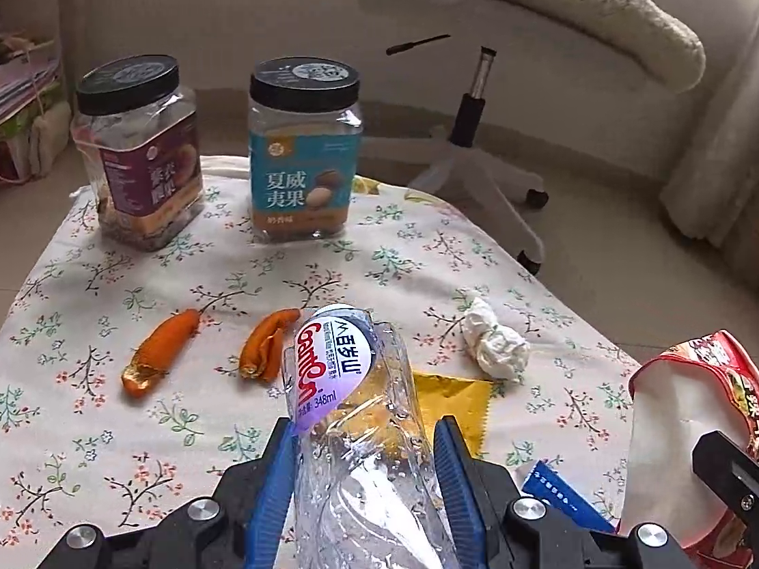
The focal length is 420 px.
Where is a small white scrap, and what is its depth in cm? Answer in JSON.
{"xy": [502, 353], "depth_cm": 31.8}
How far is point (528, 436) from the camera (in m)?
0.302
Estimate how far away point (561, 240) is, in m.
0.971
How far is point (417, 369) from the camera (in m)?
0.329
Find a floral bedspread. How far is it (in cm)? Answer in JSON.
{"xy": [50, 449], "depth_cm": 22.8}
